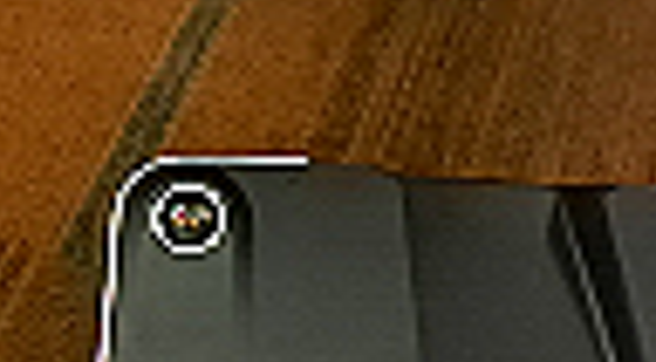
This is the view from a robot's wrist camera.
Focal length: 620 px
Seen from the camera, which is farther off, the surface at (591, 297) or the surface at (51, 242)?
It would be the surface at (51, 242).
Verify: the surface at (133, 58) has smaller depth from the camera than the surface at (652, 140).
Yes
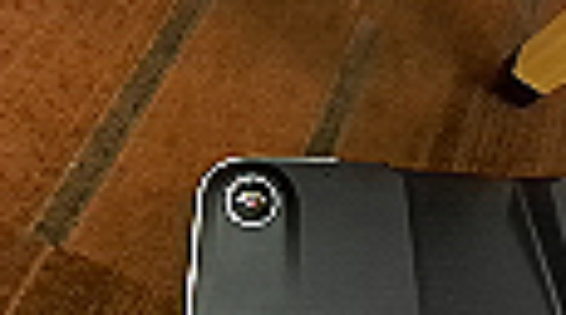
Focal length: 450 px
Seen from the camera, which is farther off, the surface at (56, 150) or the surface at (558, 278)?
It would be the surface at (56, 150).
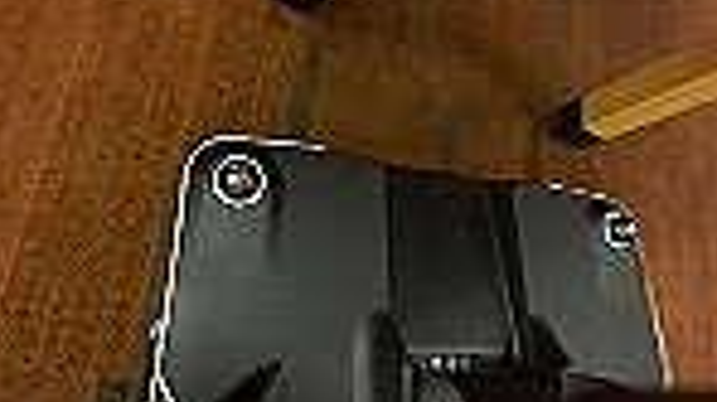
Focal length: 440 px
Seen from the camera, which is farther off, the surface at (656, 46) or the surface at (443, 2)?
It would be the surface at (656, 46).
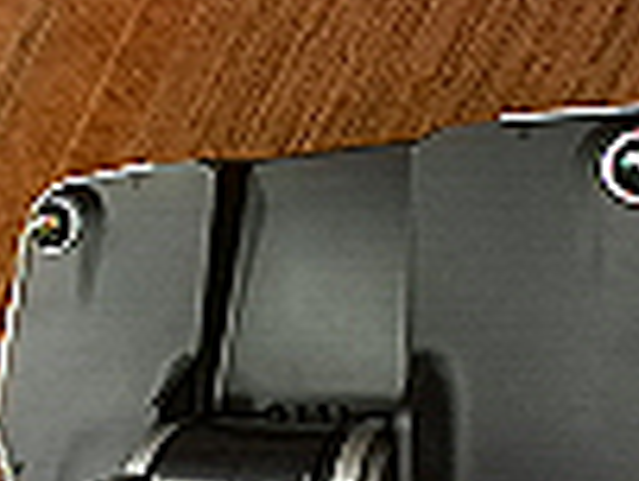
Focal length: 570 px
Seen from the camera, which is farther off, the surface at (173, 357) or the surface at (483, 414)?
It would be the surface at (173, 357).
